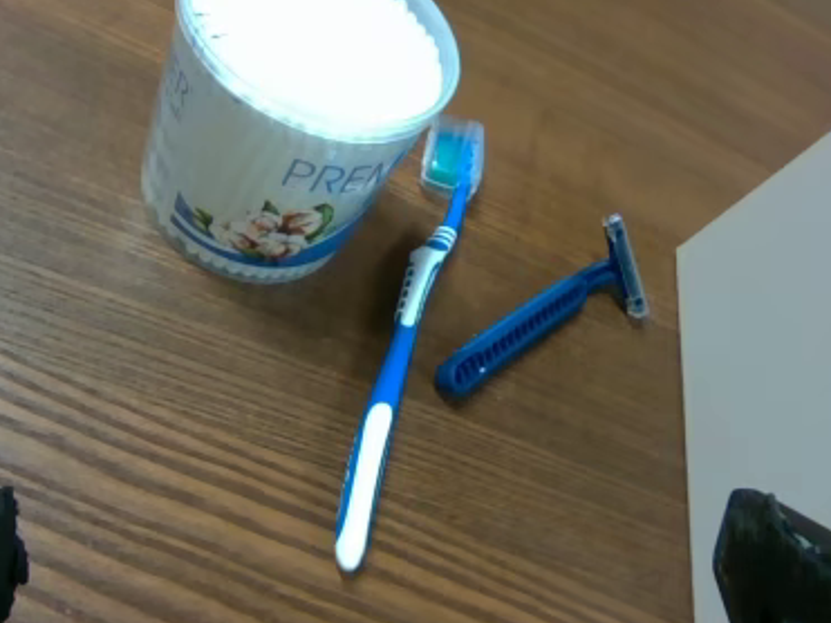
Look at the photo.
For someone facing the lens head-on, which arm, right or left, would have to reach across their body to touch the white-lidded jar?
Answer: Left.
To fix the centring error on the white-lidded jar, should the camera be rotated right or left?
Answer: Left.
